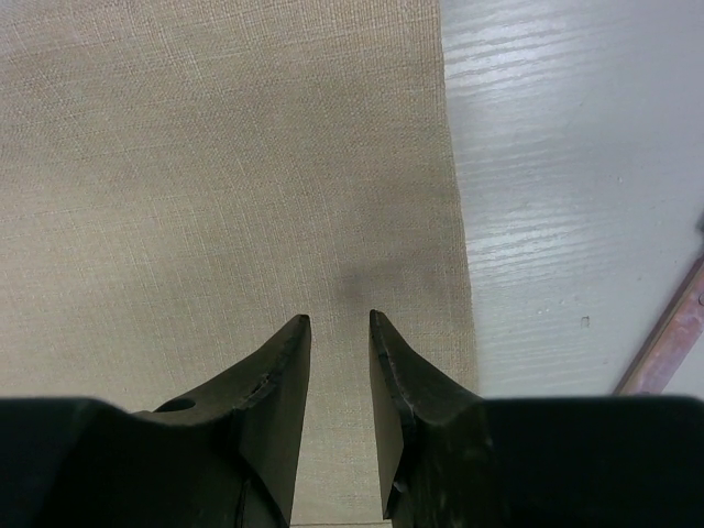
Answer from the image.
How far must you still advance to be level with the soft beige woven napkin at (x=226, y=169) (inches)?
1.9 inches

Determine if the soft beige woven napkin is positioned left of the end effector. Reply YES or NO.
YES

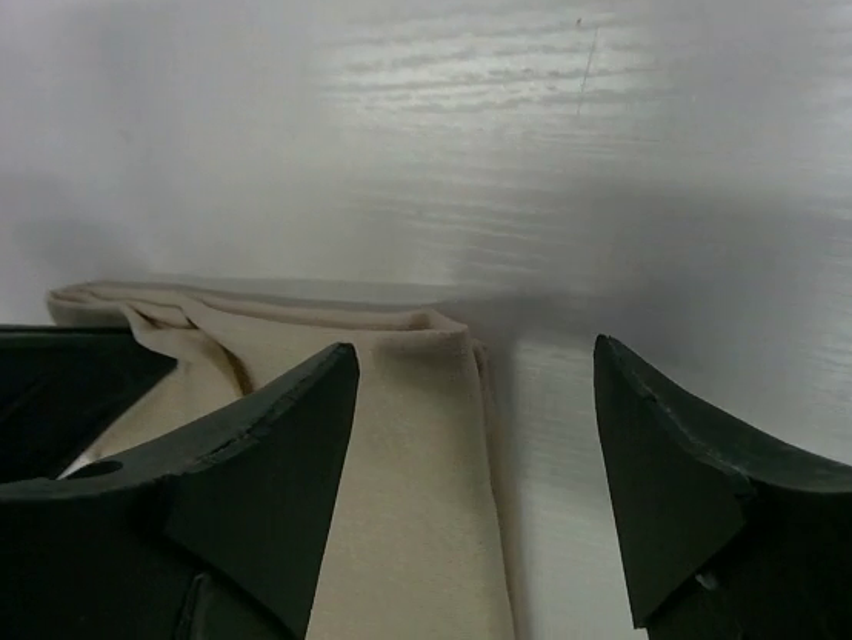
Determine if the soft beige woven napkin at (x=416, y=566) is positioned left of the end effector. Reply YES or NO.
YES

